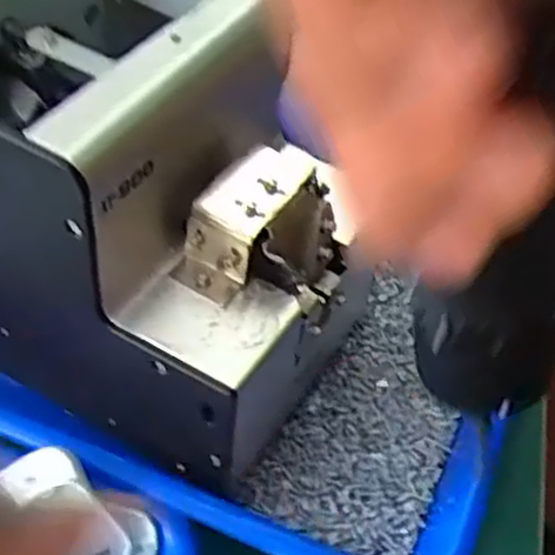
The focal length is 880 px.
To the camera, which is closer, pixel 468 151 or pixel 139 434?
pixel 468 151

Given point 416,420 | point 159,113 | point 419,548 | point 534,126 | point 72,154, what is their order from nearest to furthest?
point 534,126 → point 72,154 → point 159,113 → point 419,548 → point 416,420

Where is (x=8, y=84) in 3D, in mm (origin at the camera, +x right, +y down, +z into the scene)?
(-108, -77, 368)

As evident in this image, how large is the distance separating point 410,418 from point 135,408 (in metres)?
0.125

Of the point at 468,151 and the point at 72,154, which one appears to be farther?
the point at 72,154

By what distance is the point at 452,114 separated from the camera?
15.1 centimetres

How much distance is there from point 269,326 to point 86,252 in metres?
0.070

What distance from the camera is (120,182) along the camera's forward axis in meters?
0.280

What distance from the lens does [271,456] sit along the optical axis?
366 millimetres

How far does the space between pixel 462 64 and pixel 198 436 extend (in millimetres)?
206

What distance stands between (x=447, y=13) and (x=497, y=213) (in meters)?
0.037

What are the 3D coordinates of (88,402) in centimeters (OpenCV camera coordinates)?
(-7.5, 5.0, 34.7)

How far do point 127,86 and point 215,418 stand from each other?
11.3cm

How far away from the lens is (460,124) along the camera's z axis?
0.152m

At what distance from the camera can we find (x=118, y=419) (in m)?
0.342

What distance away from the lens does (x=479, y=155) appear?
0.154 meters

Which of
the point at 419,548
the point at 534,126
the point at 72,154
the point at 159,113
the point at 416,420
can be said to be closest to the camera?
the point at 534,126

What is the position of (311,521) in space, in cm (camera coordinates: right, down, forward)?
(1.3, 9.8, 34.5)

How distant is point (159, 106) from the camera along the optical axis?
0.952ft

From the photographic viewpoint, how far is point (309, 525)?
344mm

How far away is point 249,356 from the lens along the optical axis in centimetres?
30.3

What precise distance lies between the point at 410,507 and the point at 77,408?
5.61 inches

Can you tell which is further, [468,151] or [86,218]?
[86,218]
